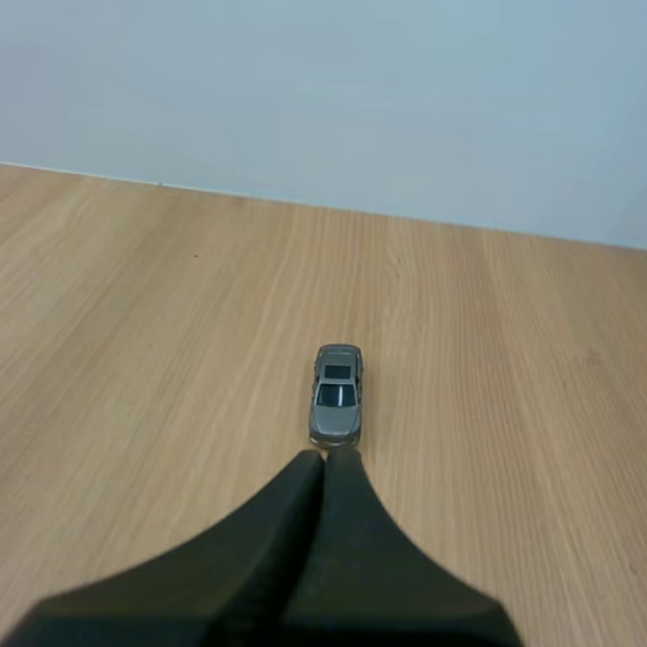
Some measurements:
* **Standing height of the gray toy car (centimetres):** 2.1
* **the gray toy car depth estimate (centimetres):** 25.8
